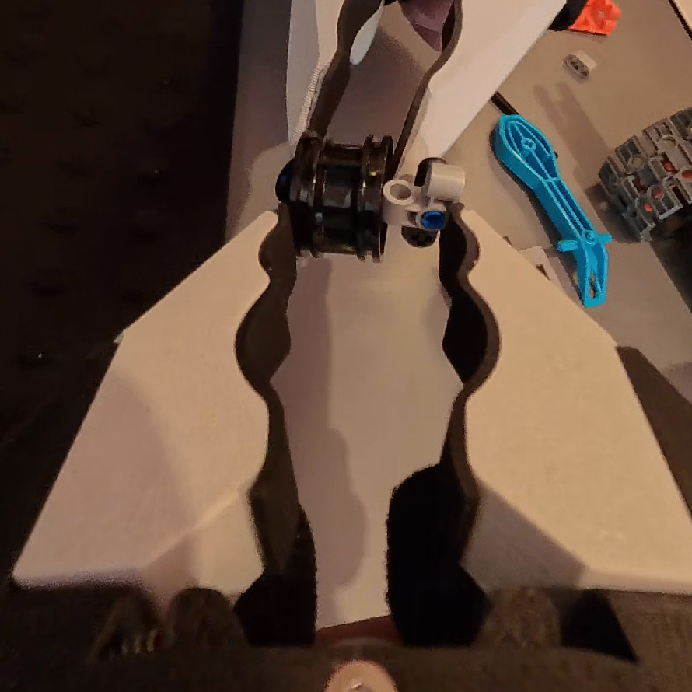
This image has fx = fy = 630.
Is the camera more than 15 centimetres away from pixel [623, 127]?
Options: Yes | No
Yes
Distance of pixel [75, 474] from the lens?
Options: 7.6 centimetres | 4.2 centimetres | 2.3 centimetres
7.6 centimetres
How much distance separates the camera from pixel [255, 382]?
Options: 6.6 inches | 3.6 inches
3.6 inches
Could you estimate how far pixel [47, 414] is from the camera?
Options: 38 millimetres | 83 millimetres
83 millimetres
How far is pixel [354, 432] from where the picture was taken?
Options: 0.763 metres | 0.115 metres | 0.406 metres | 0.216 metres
0.216 metres
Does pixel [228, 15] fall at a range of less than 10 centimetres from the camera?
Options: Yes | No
No
